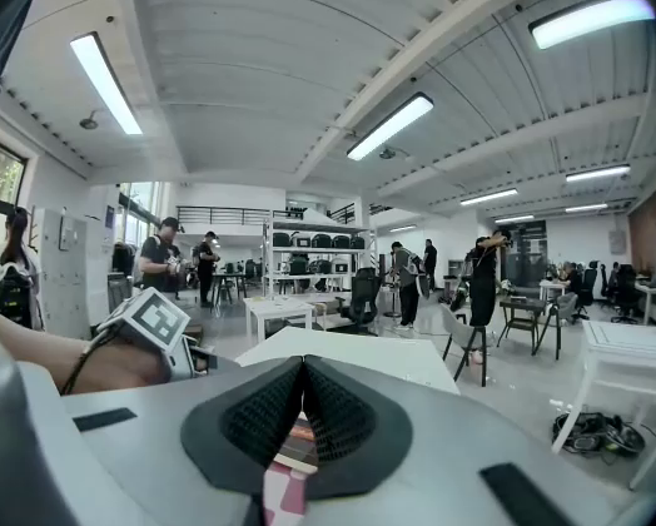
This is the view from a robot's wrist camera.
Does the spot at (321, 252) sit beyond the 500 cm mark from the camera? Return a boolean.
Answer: false
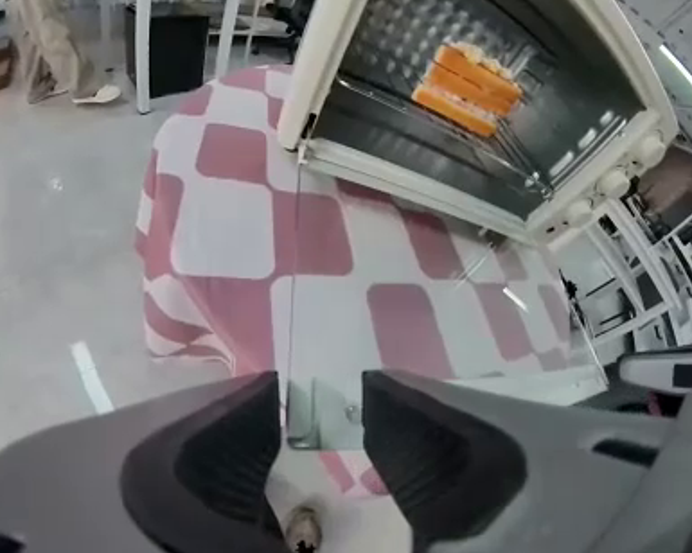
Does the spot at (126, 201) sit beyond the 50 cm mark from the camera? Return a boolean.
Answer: true
